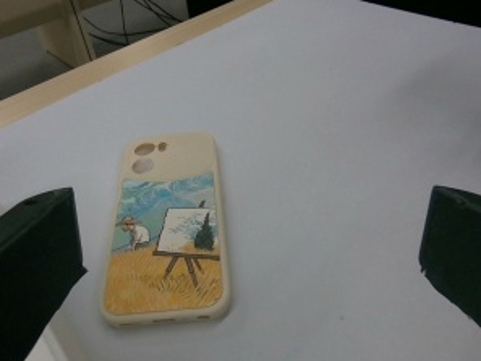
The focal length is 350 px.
1. How much jaw opening does the phone case seen at (x=166, y=285) require, in millimeters? No need to be exact.
79 millimetres
